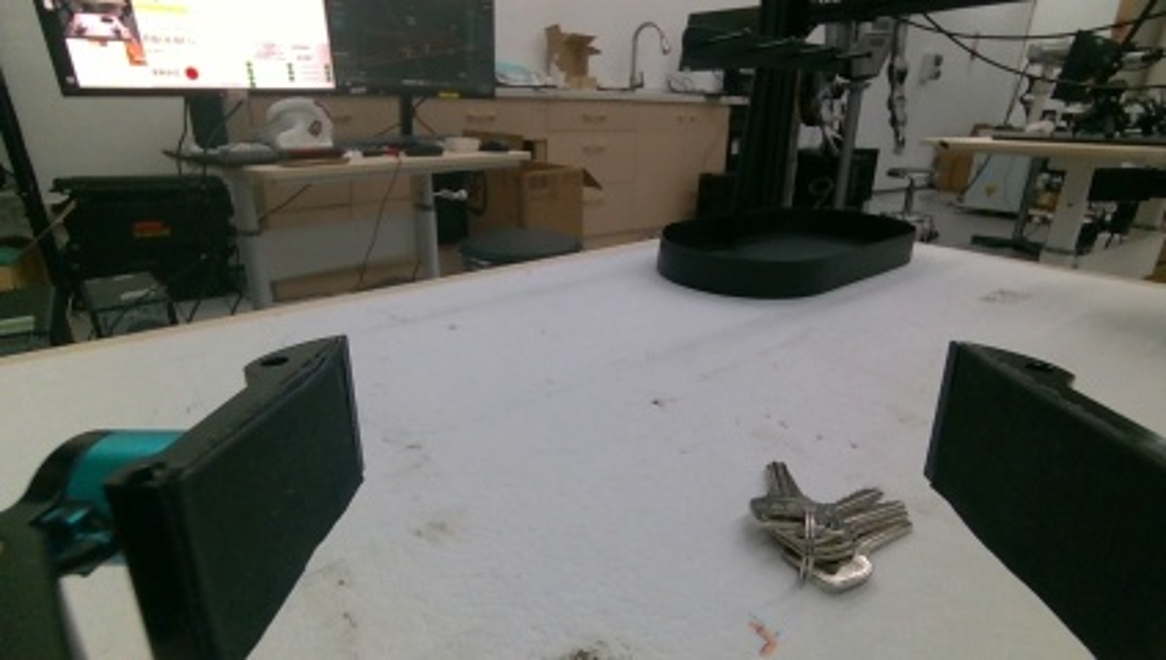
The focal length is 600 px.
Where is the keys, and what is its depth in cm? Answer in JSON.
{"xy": [829, 532], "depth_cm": 19.6}
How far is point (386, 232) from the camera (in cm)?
205.0
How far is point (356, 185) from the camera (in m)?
1.952
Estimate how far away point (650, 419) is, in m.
0.279
